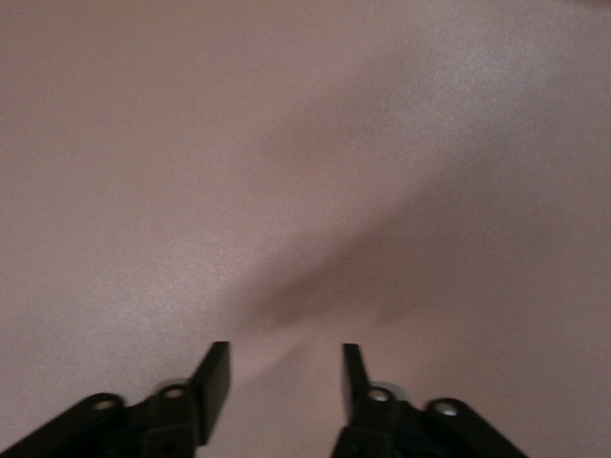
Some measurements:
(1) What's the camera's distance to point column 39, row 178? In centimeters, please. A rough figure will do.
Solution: Point column 39, row 178 sits about 19 centimeters away.
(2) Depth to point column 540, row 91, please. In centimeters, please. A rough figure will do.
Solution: About 19 centimeters.
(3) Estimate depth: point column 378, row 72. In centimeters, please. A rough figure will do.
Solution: Roughly 19 centimeters from the viewpoint.
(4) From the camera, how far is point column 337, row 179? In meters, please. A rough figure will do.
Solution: Looks like 0.20 meters.
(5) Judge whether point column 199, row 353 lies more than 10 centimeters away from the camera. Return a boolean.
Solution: true
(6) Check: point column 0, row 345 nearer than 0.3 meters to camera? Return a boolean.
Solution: true
